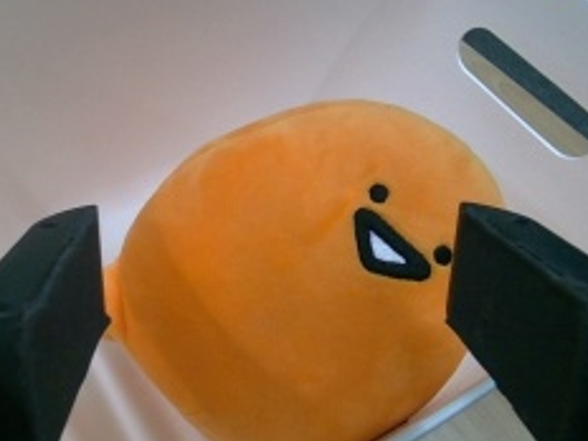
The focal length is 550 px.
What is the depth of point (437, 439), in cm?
25.9
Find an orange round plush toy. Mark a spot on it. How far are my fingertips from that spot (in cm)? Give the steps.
Where the fingertips would meet: at (273, 232), depth: about 11.2 cm
Orange round plush toy: at (290, 287), depth: about 16.7 cm
Forward = object depth - fingertip depth = 16.7 - 11.2 = 5.5 cm
Right of the fingertips: about 0.9 cm
Down from the fingertips: about 2.0 cm
Straight-line distance = sqrt(forward^2 + right^2 + down^2) = sqrt(5.5^2 + 0.9^2 + 2.0^2) = 5.9 cm
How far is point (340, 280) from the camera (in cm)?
16.5
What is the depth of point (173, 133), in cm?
28.3
